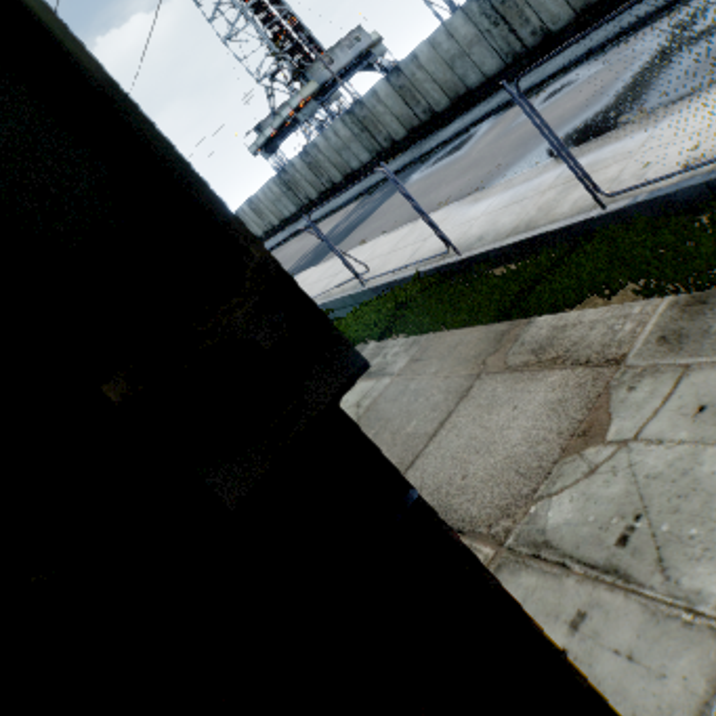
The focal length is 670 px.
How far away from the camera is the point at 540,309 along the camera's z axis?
8384 millimetres

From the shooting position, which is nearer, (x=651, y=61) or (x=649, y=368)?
(x=649, y=368)

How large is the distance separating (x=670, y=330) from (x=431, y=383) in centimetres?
327

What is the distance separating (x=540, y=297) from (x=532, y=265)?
121 centimetres

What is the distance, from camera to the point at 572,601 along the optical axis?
4.68 metres

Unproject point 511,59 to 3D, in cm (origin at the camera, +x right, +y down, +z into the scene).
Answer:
(582, -1136, 2461)

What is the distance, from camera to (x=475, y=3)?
77.4ft

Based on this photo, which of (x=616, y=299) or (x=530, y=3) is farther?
(x=530, y=3)

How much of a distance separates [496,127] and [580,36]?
14.3 m

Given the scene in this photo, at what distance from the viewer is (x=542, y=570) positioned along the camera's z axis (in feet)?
16.6

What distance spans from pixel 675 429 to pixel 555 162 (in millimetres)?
8572

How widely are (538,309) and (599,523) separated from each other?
3.95 metres

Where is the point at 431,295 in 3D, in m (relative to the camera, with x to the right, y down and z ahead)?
(1.25, -1.15, 11.72)

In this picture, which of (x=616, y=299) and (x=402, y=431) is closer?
(x=616, y=299)

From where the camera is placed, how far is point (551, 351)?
286 inches

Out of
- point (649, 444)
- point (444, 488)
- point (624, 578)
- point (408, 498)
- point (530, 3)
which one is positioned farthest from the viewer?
point (530, 3)

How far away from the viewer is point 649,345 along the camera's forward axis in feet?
20.2

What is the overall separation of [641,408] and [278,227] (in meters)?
45.0

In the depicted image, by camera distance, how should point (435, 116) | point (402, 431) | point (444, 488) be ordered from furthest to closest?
point (435, 116) > point (402, 431) > point (444, 488)

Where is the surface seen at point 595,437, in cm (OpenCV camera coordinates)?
(189, 59, 572)

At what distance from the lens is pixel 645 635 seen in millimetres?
4149

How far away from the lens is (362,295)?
15685 mm

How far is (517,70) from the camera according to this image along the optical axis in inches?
975
